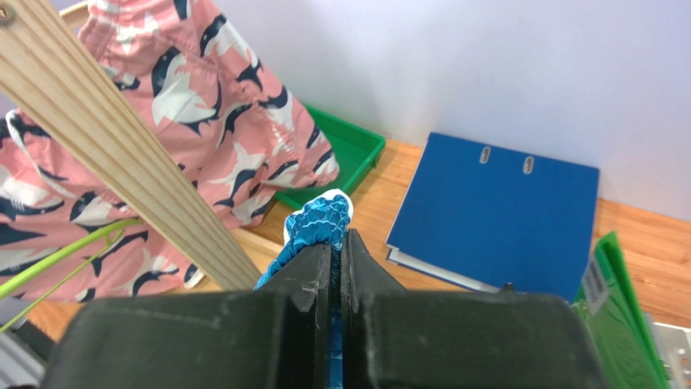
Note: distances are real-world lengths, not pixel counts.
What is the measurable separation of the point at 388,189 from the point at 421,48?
291 mm

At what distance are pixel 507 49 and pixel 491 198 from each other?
0.253 m

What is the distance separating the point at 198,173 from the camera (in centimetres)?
55.1

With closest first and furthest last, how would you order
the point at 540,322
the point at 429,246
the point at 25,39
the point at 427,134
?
the point at 540,322 < the point at 25,39 < the point at 429,246 < the point at 427,134

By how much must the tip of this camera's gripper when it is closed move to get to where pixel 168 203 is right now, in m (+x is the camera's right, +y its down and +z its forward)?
(-0.146, -0.008, 0.144)

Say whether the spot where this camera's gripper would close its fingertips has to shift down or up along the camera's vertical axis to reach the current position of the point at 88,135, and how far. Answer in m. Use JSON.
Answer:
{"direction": "up", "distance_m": 0.054}

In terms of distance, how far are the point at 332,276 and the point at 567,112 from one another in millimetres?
639

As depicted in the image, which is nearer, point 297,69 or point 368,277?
point 368,277

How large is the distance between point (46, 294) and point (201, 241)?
314mm

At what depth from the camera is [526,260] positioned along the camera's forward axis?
56.6cm

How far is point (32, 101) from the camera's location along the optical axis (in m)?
0.192

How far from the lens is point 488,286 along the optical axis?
0.578 metres

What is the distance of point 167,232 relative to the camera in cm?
30.3

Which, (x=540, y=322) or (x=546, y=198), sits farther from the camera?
(x=546, y=198)

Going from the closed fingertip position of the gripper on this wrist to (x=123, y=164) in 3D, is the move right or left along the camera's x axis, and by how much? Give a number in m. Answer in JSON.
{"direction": "left", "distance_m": 0.156}

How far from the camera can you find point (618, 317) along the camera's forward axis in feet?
0.986

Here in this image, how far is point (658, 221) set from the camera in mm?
642

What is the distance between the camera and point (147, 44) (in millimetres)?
386

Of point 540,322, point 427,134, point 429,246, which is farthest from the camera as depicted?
point 427,134

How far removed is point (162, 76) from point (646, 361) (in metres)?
0.546

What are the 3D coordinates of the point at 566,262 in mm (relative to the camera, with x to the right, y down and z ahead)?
(361, 112, 554)

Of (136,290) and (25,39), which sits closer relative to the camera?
(25,39)

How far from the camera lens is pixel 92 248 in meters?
0.501

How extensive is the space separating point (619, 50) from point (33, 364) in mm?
1095

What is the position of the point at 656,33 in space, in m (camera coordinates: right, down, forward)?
(0.410, -0.207, 0.449)

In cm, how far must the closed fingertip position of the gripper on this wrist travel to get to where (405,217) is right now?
50.1

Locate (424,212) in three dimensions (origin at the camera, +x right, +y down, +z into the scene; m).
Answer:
(0.152, 0.035, 0.637)
